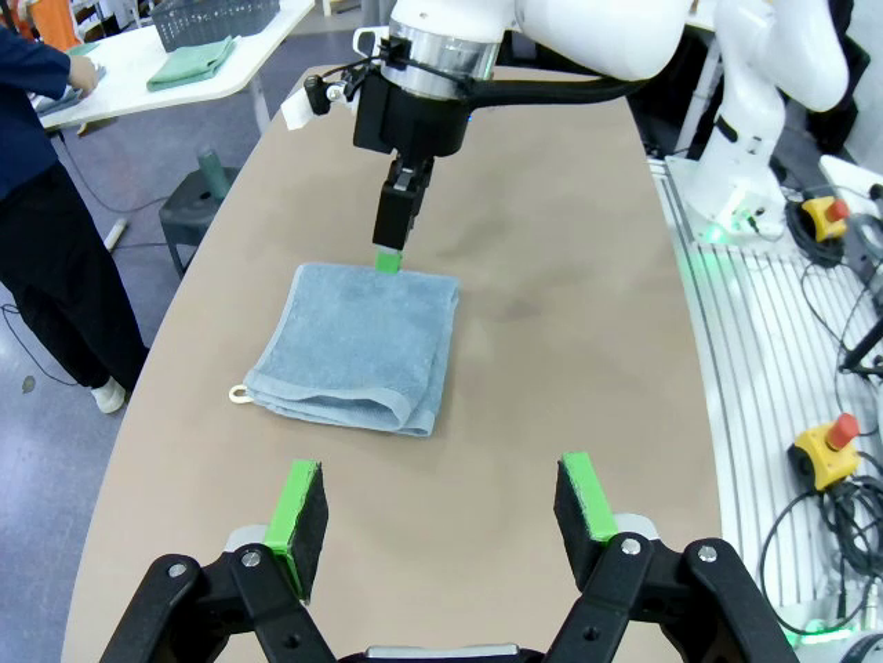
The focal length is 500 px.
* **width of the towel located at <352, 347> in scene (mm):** 184
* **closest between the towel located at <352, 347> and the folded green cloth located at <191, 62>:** towel
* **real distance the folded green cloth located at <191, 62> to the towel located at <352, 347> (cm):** 86
